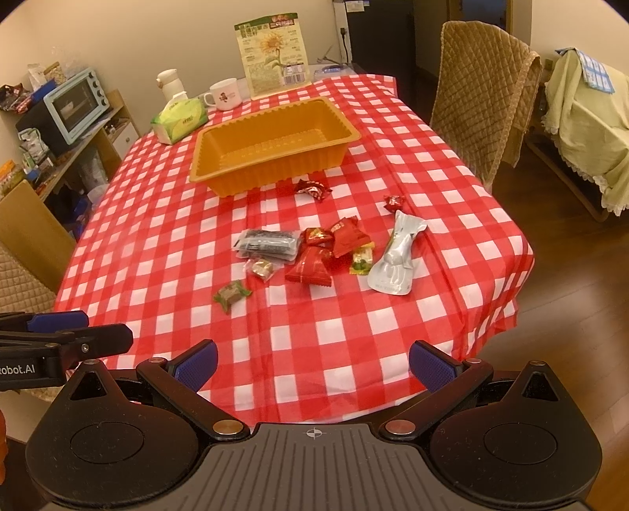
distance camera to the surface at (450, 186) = 16 in
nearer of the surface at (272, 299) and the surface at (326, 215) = the surface at (272, 299)
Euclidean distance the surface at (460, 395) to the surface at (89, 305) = 21 in
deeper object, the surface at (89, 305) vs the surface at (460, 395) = the surface at (89, 305)
